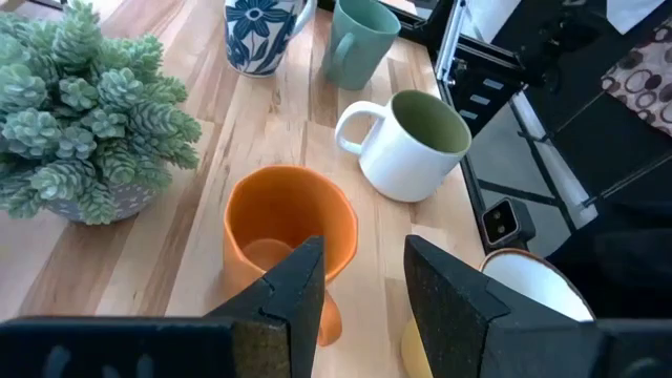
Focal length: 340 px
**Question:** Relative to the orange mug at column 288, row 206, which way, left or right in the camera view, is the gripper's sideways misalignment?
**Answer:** Right

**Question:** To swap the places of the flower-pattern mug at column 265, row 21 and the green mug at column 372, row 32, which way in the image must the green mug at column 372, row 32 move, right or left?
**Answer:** Left

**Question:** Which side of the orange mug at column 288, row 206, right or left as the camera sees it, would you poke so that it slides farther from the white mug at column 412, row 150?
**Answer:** Right

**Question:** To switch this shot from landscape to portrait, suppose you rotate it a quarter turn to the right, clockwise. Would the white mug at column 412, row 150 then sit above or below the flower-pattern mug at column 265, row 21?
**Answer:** Below

